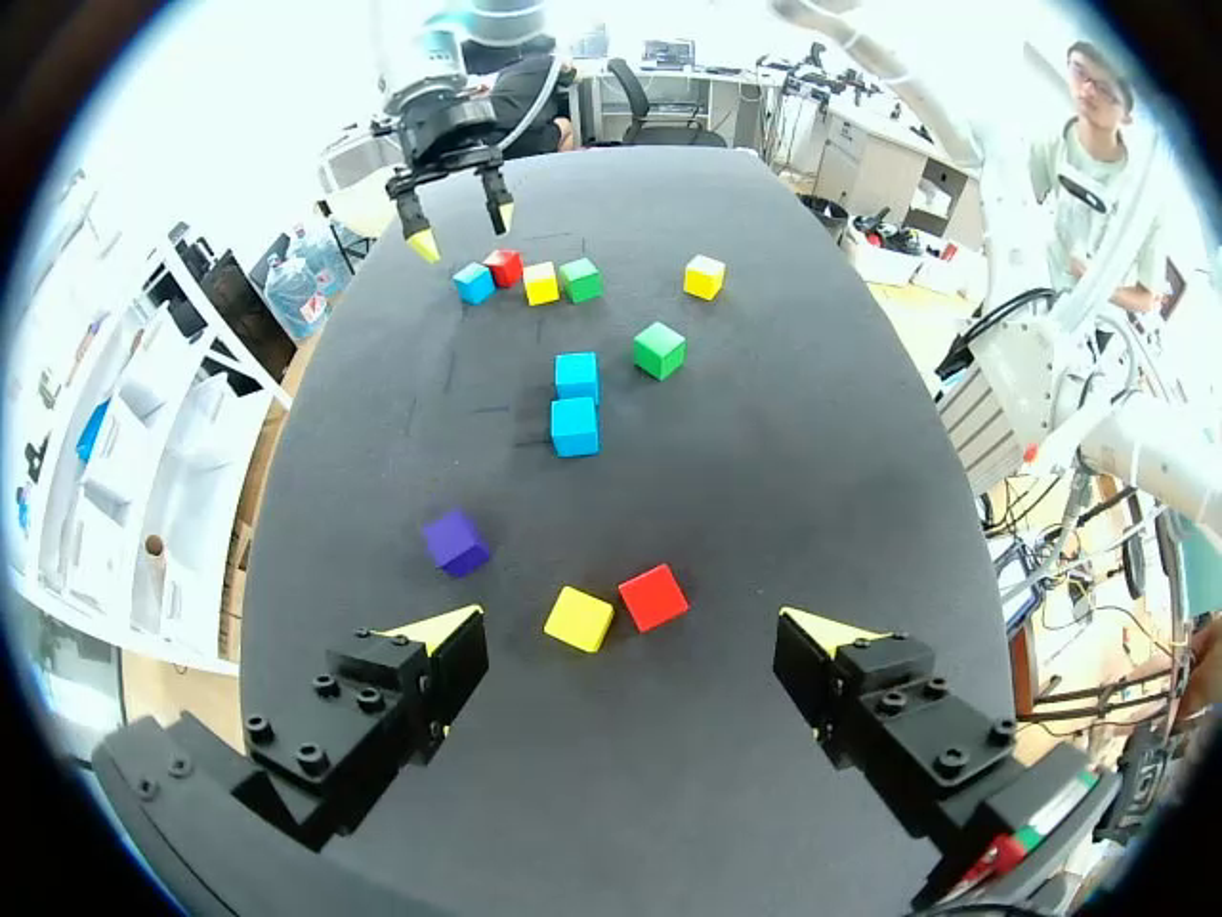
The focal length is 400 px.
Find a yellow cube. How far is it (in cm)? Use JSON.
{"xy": [579, 619], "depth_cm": 21.2}
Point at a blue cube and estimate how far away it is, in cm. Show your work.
Pixel: (575, 419)
Opposite edges: (574, 398), (574, 455)
Apparent size = 455 - 398 = 57 px
Actual size ~ 4.0 cm
Depth = focal length * actual size / apparent size = 400 * 4.0 / 57 = 28.1 cm
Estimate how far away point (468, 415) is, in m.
0.314
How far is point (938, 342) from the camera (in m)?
1.409
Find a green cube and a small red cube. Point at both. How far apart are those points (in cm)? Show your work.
Green cube: pixel (659, 348), depth ~ 30.1 cm
Small red cube: pixel (655, 600), depth ~ 21.7 cm
Difference across the image ~ 16.7 cm
Depth difference = 30.1 - 21.7 = 8.4 cm
Distance = sqrt(difference across the image**2 + depth difference**2) = sqrt(16.7**2 + 8.4**2) = 18.7 cm
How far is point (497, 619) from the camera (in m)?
0.240
